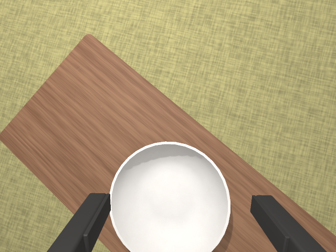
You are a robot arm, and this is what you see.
Operator: Pixel (71, 29) or pixel (332, 144), which one's closer?
Robot: pixel (332, 144)
Operator: Under 200 millimetres from the camera, the bowl near (169, 200)? True or false?
Robot: False
Operator: Say the depth of pixel (66, 0). In mm, please. Digits only.
Robot: 289
Operator: What distance is pixel (311, 14) from the camera at? In mm, please. Digits only.
Robot: 255
Operator: What is the depth value of pixel (251, 128)? In mm, please. Digits only.
Robot: 248
Operator: Using depth, how far is the bowl near (169, 200) from pixel (251, 128)? In mm, please. Digits only.
Robot: 147
Operator: Could you estimate how far pixel (22, 179) is from the camera? In mm, please. Digits only.
Robot: 269
Operator: the depth at pixel (198, 51)? In mm, please. Digits only.
Robot: 264
